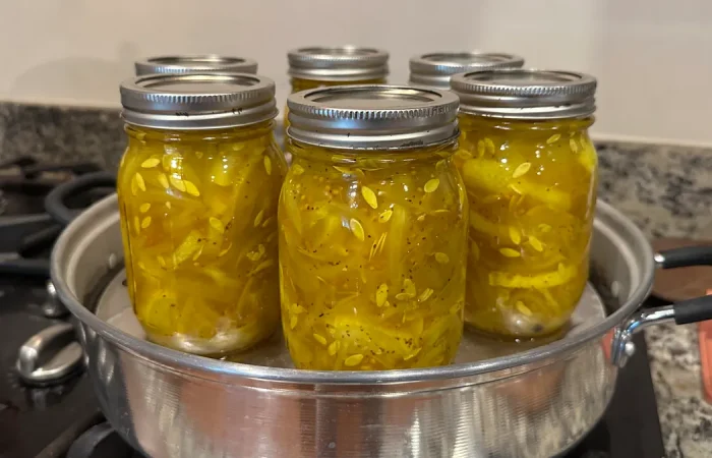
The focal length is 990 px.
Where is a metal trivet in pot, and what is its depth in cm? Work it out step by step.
Location: (278, 348)
Opposite edges: (86, 303), (599, 320)
Apparent size = sqrt((599 - 86)**2 + (320 - 303)**2) = 513 px
Real size ~ 27.5 cm
Depth = focal length * real size / apparent size = 990 * 27.5 / 513 = 53.1 cm
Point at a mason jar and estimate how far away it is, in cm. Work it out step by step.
Location: (372, 230)
Opposite edges: (372, 86), (372, 368)
Apparent size = 368 - 86 = 282 px
Real size ~ 12.2 cm
Depth = focal length * real size / apparent size = 990 * 12.2 / 282 = 42.8 cm
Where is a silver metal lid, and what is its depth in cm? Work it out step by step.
Location: (372, 117)
Opposite edges: (289, 117), (456, 117)
Apparent size = 456 - 289 = 167 px
Real size ~ 6.9 cm
Depth = focal length * real size / apparent size = 990 * 6.9 / 167 = 40.9 cm
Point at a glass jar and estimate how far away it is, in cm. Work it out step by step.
Location: (200, 209)
Opposite edges: (196, 74), (209, 353)
Apparent size = sqrt((209 - 196)**2 + (353 - 74)**2) = 279 px
Real size ~ 13.0 cm
Depth = focal length * real size / apparent size = 990 * 13.0 / 279 = 46.1 cm
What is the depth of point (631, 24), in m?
0.655
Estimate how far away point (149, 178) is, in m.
0.460
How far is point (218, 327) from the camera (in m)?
0.475
